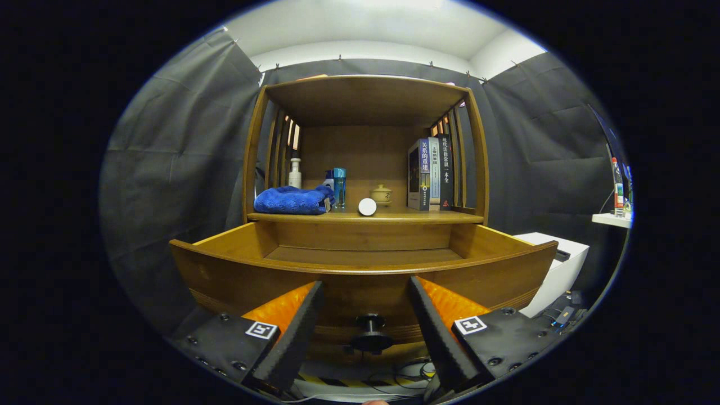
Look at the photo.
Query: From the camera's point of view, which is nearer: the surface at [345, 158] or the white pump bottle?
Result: white pump bottle
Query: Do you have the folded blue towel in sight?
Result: Yes
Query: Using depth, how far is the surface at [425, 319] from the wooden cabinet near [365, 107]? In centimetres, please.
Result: 65.5
